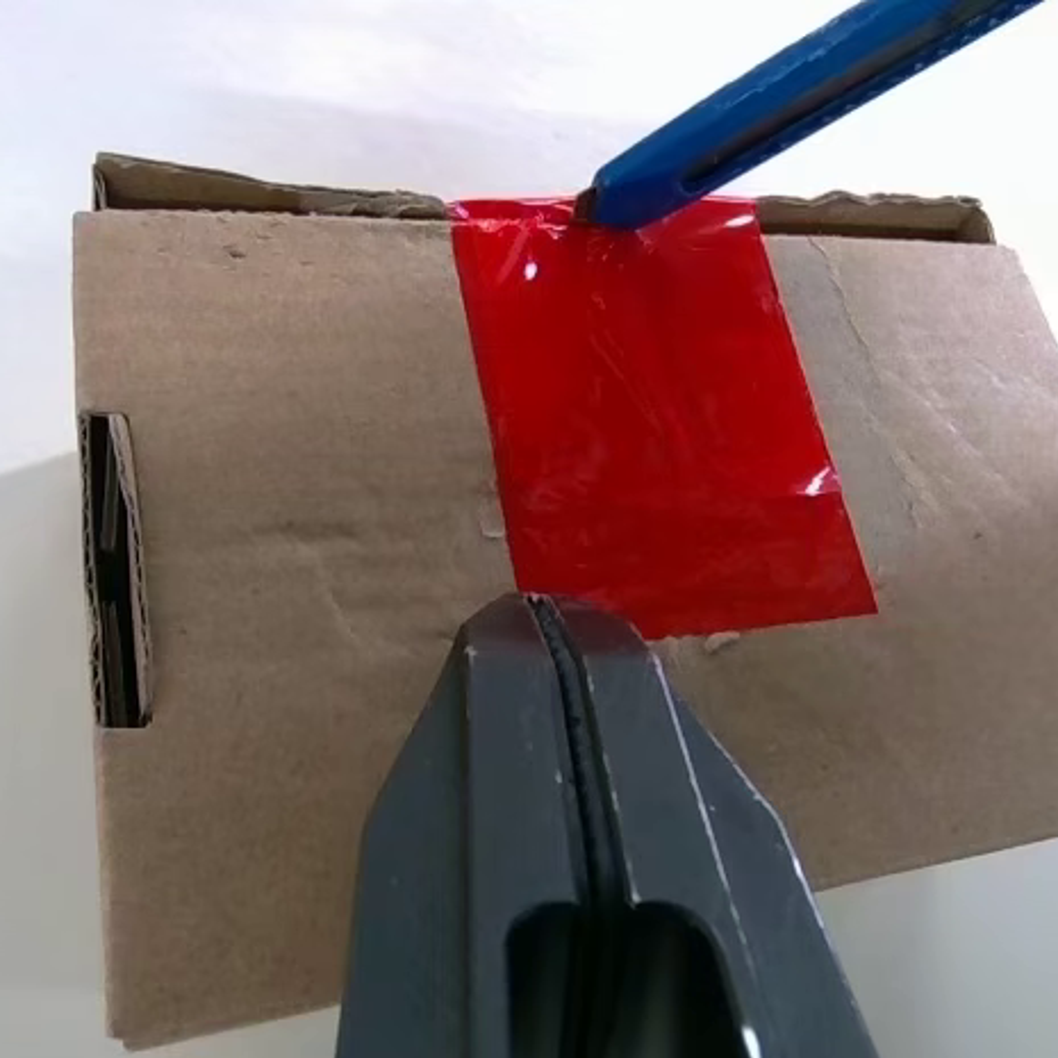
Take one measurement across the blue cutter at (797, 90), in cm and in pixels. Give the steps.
True size: about 1.0 cm
Opposite edges: (778, 56), (820, 129)
Size in the image = sqrt((820 - 778)^2 + (129 - 56)^2) = 84 px
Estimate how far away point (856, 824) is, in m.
0.101
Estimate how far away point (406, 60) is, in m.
0.181
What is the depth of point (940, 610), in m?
0.114
